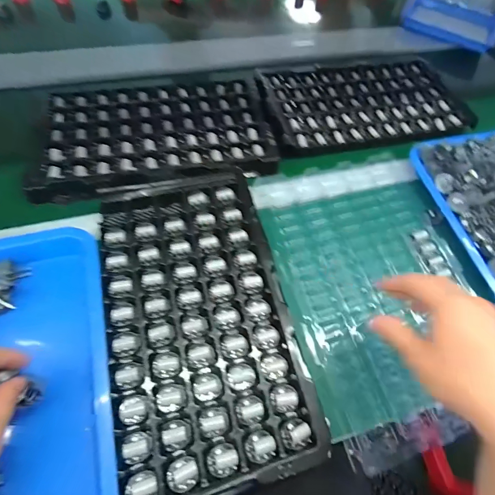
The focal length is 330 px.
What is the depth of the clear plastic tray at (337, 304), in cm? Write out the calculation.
Opposite edges: (337, 169), (414, 419)
Physical span ≈ 33.9 cm
Span in the image = √((414 - 337)² + (419 - 169)²) = 262 px
Distance = focal length · physical span / span in the image = 330 · 33.9 / 262 = 42.7 cm
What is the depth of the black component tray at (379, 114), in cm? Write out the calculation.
Opposite edges: (269, 119), (468, 105)
Physical span ≈ 35.8 cm
Span in the image = √((468 - 269)² + (119 - 105)²) = 199 px
Distance = focal length · physical span / span in the image = 330 · 35.8 / 199 = 59.4 cm
